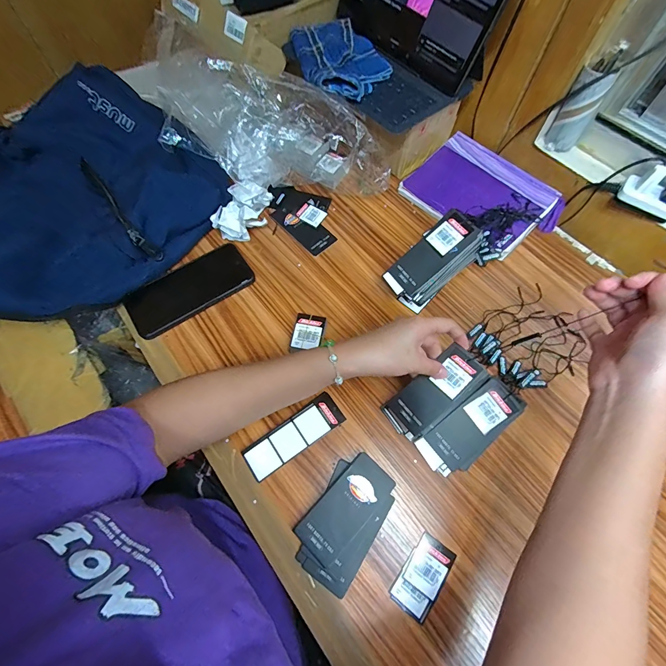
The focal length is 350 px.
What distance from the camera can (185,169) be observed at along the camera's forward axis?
52.3 cm

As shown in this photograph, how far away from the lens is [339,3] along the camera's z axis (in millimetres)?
575

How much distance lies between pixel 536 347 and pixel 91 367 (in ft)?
1.907

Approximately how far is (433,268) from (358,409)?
0.663 ft

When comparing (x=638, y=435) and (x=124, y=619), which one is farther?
(x=638, y=435)

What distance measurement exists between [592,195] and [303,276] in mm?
430

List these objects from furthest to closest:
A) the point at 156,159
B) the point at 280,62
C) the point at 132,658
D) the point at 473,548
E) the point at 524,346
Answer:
the point at 280,62
the point at 156,159
the point at 524,346
the point at 473,548
the point at 132,658

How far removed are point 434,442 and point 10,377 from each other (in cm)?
53.0

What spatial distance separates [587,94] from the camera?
0.451m

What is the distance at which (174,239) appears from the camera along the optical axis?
1.616 ft

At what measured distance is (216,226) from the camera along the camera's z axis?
50.9 cm

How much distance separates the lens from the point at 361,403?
42.1 centimetres

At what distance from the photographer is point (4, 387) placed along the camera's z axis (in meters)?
0.428

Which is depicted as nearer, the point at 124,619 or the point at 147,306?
the point at 124,619

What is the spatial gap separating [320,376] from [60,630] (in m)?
0.231

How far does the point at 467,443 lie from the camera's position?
397mm

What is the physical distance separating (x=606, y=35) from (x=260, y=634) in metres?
0.727

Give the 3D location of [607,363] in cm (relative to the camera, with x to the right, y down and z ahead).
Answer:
(21.6, 2.4, 27.1)

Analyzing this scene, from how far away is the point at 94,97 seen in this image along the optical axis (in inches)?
20.12

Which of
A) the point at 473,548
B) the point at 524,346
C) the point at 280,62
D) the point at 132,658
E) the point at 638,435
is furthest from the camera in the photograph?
the point at 280,62

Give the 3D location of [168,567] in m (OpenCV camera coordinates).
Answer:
(-0.111, 0.158, 0.233)

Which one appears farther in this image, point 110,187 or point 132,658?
point 110,187

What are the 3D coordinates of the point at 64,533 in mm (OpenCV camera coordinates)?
(-160, 119, 206)
